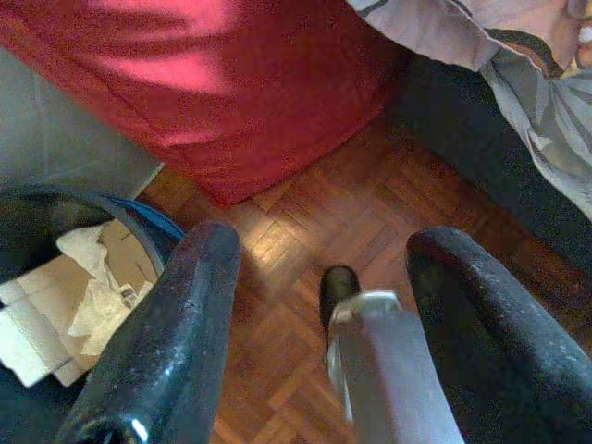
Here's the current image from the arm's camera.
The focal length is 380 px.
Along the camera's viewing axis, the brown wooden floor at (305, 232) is 66.1 centimetres out.
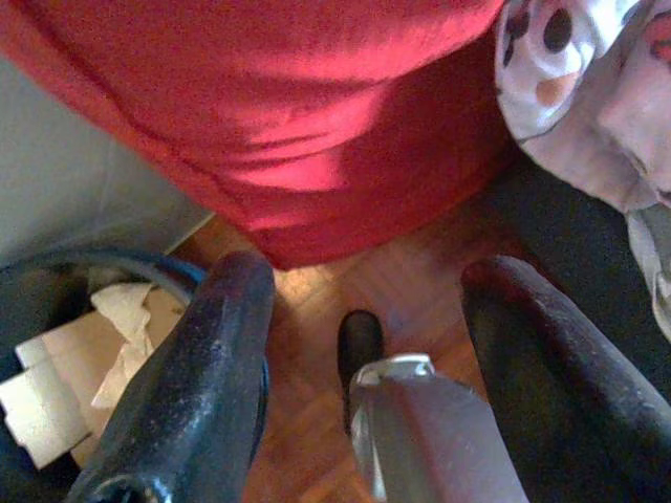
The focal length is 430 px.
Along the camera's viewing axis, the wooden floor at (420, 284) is 64.9 centimetres out.
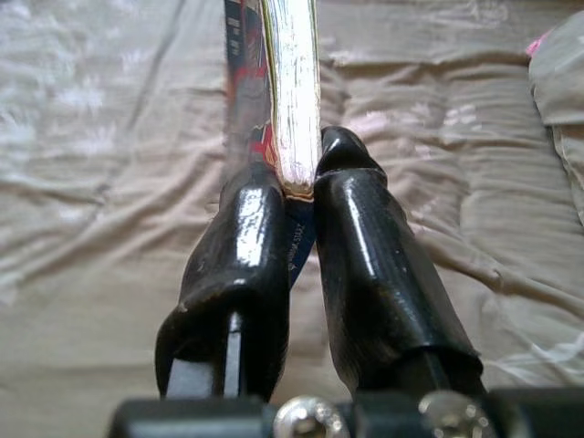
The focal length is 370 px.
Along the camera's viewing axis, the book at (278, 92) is 8.7 centimetres out.
